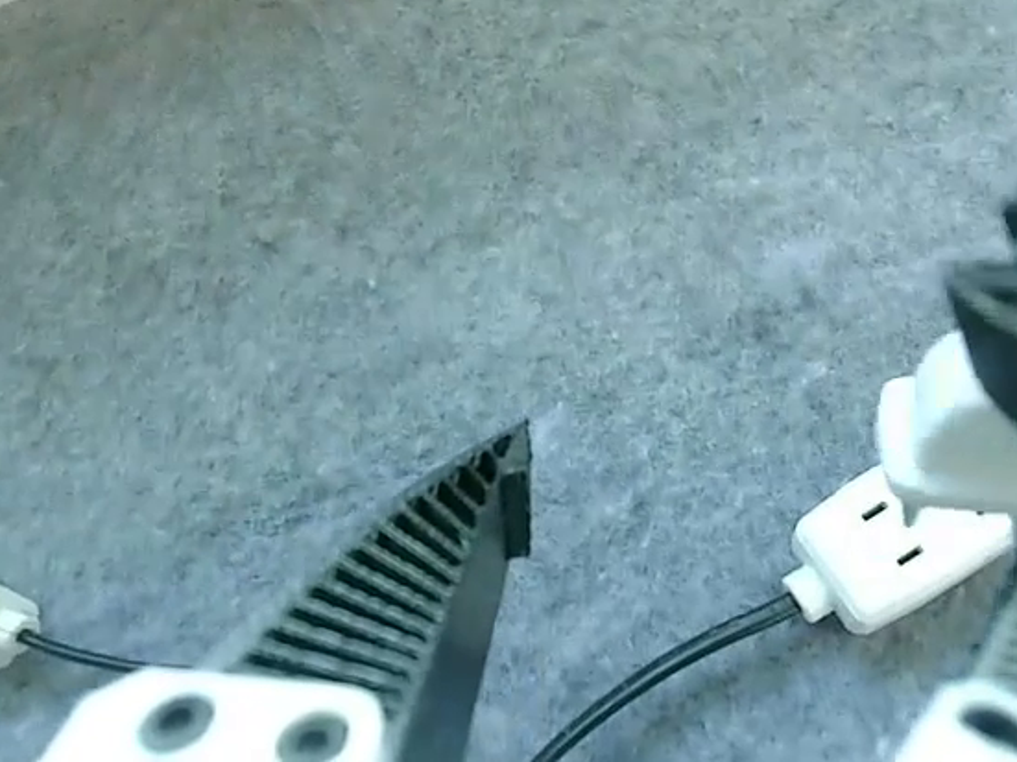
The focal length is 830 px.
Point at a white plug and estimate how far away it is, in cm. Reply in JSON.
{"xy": [6, 613], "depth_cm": 22.2}
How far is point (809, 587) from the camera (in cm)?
19.3
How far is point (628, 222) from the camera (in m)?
0.26
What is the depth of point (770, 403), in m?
0.23
